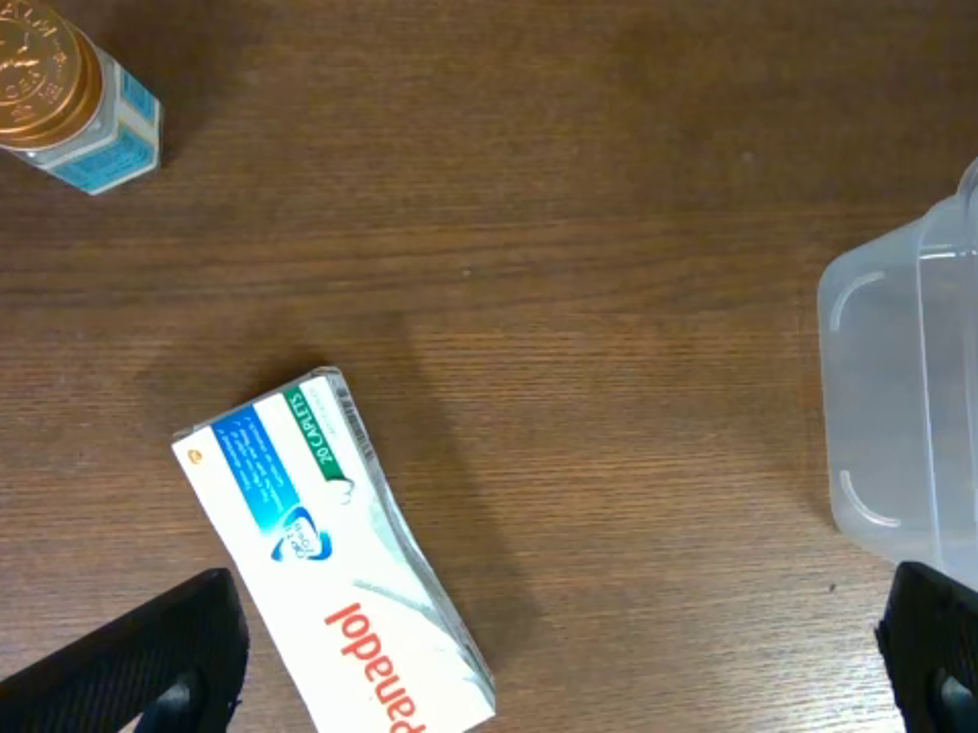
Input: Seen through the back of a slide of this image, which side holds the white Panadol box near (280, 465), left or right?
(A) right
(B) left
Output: A
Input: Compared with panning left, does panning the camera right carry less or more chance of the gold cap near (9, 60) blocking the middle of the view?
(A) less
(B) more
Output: A
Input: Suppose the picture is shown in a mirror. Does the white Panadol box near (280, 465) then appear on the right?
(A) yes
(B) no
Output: A
